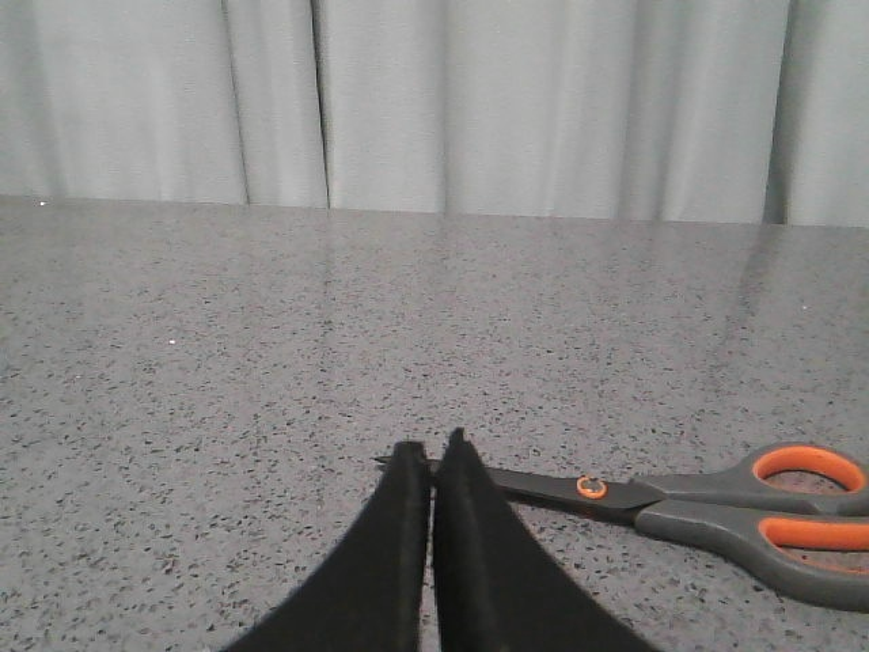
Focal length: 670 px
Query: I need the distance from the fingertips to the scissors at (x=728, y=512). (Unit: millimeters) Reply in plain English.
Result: Straight-line range from the fingertips to the scissors at (x=728, y=512): 160 millimetres.
